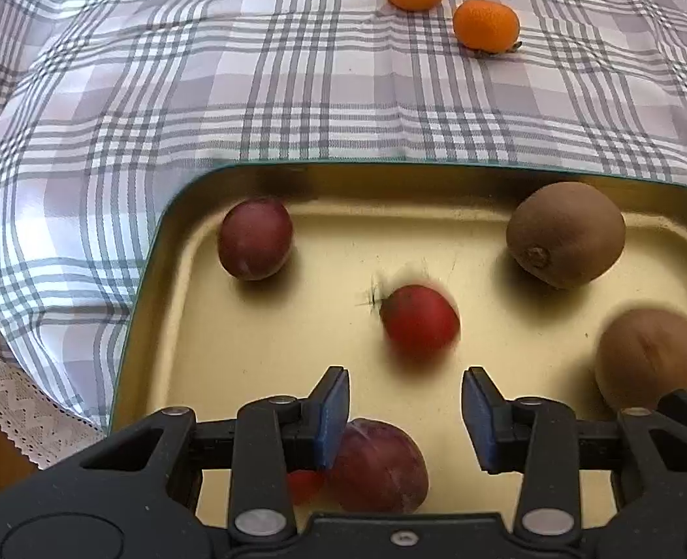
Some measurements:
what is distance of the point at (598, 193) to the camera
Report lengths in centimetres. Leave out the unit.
21.1
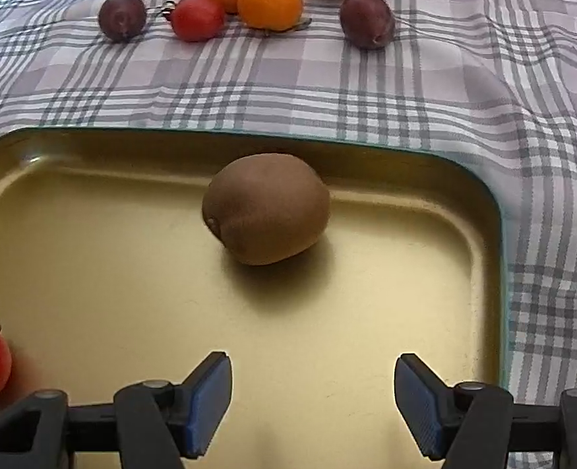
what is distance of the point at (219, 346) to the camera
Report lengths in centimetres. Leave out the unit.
22.3
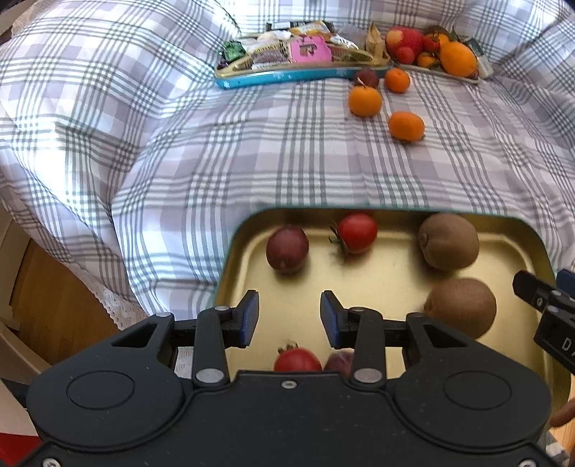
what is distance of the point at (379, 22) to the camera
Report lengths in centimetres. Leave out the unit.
42.5
